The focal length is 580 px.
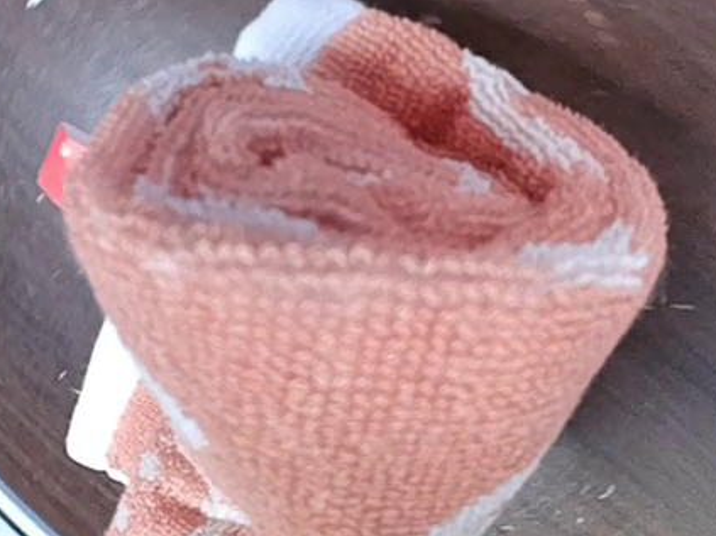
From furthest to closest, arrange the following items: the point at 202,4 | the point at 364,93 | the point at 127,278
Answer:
the point at 202,4 → the point at 364,93 → the point at 127,278

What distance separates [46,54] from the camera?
0.112 meters

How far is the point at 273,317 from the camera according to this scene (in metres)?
0.046

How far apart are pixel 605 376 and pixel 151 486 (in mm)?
89

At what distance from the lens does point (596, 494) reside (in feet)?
0.372

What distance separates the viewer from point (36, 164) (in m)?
0.122

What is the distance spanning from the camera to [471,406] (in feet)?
0.164

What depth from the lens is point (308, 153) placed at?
0.061m

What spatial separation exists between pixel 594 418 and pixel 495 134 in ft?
0.225

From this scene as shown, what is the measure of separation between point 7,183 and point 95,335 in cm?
4.5

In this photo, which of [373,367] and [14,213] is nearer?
[373,367]

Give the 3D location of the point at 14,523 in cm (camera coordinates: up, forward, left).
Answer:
(-10.0, 17.7, 12.8)

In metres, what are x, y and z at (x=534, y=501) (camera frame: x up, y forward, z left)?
(-0.053, 0.117, -0.039)

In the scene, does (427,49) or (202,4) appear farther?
(202,4)

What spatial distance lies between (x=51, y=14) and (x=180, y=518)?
11.0 centimetres

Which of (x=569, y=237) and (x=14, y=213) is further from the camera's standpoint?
(x=14, y=213)

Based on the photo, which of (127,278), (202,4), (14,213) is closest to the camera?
(127,278)

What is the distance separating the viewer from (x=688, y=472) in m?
0.107

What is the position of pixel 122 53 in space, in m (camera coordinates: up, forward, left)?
(0.044, 0.107, 0.049)

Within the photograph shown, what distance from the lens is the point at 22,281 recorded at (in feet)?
0.441

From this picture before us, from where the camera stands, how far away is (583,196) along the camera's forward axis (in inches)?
2.37
